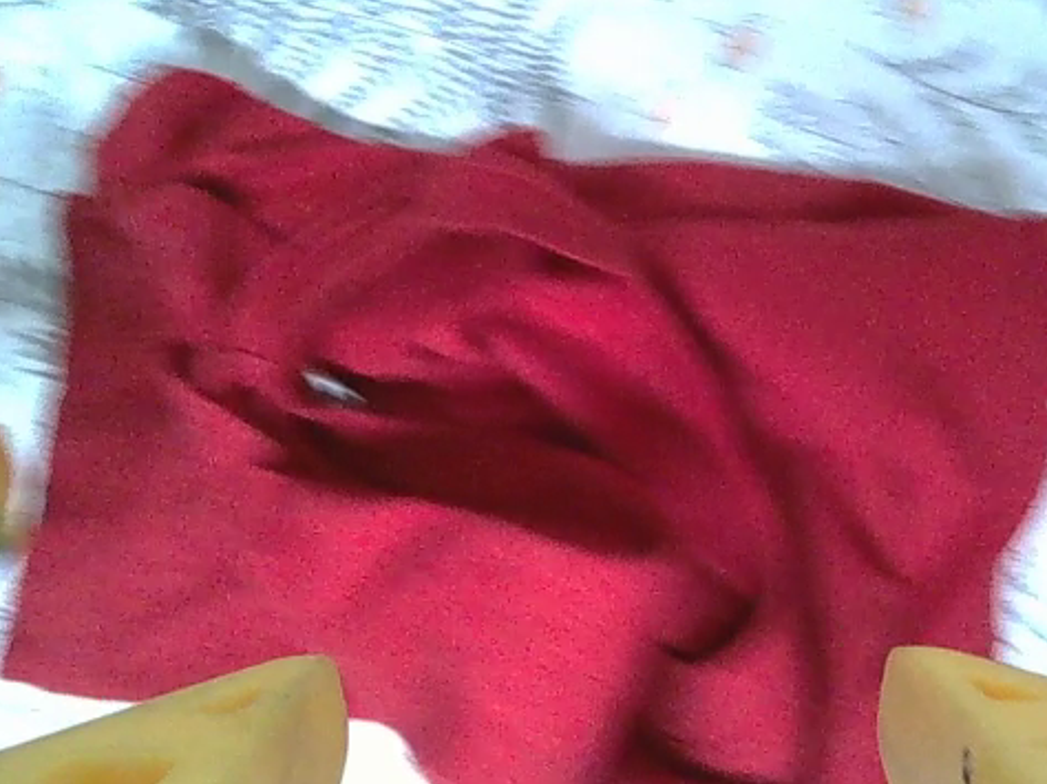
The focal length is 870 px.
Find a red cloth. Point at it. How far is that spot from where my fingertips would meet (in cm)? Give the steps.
Where the fingertips would meet: at (613, 692), depth ≈ 9.3 cm
Red cloth: at (696, 440), depth ≈ 24.5 cm
Forward = object depth - fingertip depth = 24.5 - 9.3 = 15.2 cm
Right of the fingertips ≈ 2.5 cm
Down from the fingertips ≈ -1.4 cm
Total distance = √(forward² + right² + down²) = √(15.2² + 2.5² + (-1.4)²) = 15.5 cm
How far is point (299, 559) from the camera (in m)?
0.232
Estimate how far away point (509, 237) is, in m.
0.245
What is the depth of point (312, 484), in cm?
23.6
